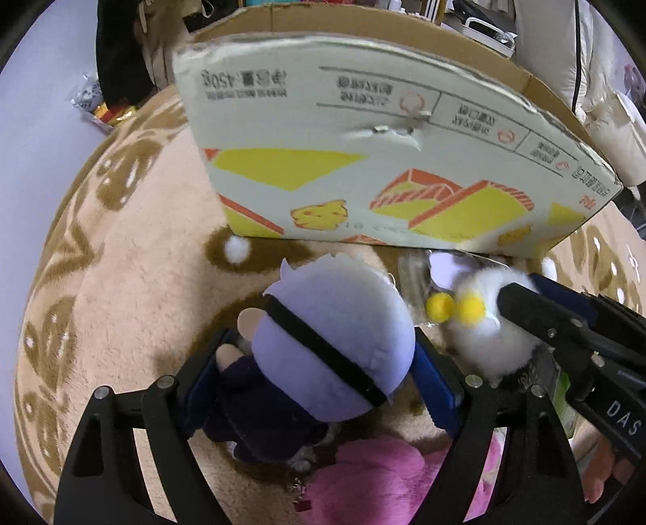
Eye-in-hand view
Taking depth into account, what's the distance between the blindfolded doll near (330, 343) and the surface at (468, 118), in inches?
3.4 inches
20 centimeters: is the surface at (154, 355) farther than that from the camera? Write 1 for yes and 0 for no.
0
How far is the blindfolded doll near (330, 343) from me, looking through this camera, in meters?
0.078 meters
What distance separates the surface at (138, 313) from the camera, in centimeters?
12.4 centimeters
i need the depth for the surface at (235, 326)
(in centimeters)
12.6 centimeters
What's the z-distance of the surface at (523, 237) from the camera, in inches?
4.9 inches
